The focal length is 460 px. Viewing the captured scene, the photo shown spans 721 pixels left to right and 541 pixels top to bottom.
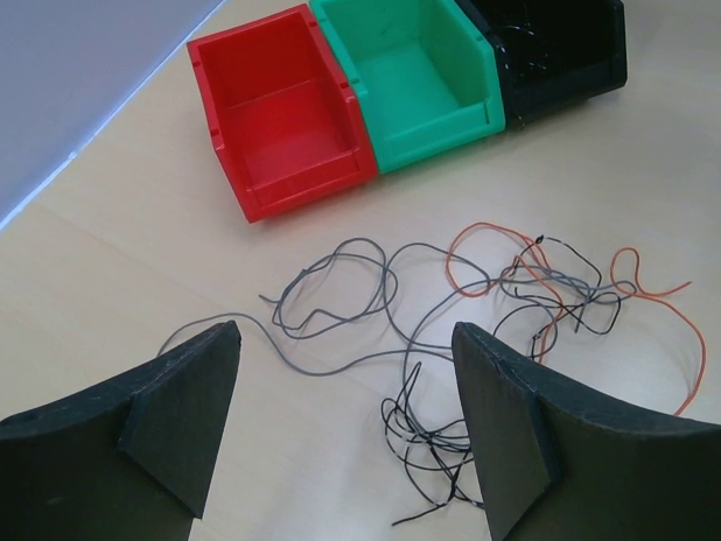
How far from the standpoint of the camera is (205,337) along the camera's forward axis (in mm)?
126

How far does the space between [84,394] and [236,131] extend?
1.351 feet

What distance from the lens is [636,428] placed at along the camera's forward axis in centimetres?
6.2

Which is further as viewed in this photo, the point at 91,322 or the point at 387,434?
the point at 91,322

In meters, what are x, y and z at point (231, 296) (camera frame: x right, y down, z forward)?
(-0.109, 0.022, 0.387)

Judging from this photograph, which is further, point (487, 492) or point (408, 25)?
point (408, 25)

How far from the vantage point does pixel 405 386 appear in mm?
332

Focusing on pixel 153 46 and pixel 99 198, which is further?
pixel 153 46

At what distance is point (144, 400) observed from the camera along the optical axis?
0.283 feet

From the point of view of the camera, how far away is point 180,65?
1.747 ft

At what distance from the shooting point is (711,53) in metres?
0.449

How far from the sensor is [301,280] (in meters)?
0.386

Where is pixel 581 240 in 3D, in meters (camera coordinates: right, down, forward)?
(0.182, -0.024, 0.373)

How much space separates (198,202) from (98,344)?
0.505ft

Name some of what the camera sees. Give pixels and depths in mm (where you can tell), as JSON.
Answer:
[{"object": "grey wire", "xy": [336, 274]}, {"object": "black bin", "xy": [558, 42], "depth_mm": 465}]

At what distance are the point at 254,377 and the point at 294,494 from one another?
9.1 centimetres

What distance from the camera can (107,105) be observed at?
50.5 cm

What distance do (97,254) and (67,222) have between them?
58 mm
